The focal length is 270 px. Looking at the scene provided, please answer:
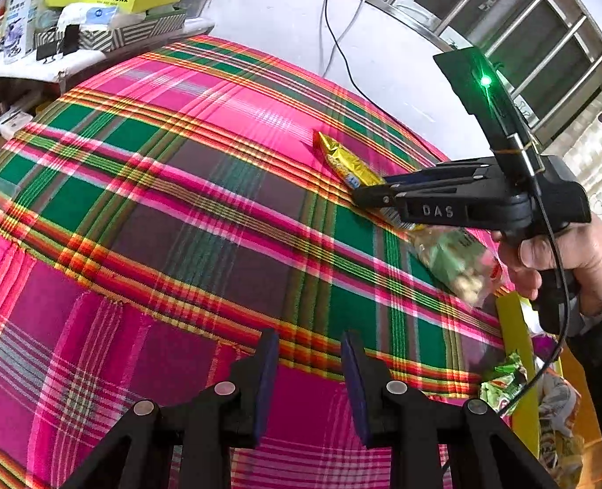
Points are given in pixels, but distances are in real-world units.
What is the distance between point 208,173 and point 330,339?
5.37 inches

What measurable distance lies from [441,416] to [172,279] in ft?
0.432

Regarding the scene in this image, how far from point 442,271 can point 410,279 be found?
1.14 inches

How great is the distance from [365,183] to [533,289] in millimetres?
161

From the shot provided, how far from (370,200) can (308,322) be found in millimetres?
114

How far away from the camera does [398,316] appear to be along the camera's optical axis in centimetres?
18.1

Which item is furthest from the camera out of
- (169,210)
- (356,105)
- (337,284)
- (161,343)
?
(356,105)

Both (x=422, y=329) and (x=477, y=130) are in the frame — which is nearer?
(x=422, y=329)

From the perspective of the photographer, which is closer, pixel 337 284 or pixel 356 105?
pixel 337 284

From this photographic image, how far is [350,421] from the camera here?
123 mm

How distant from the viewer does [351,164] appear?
0.737 feet

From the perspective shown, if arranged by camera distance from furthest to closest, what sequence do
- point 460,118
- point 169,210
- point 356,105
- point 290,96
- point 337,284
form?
point 460,118 → point 356,105 → point 290,96 → point 337,284 → point 169,210

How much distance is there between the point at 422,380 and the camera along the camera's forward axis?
0.157 metres

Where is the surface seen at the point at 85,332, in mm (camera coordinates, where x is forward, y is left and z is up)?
(92, 101, -38)

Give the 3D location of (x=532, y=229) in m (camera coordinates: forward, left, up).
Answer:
(0.116, -0.135, 0.012)

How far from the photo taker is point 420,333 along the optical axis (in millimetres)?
182

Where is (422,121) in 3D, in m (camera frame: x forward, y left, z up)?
(0.643, -0.332, 0.348)

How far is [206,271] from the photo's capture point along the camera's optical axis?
0.456ft

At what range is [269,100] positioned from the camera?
28.5cm

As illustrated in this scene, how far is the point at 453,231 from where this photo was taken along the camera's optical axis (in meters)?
0.206

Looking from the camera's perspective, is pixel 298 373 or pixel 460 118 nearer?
pixel 298 373

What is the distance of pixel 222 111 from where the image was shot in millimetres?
232

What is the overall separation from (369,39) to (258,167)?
584mm
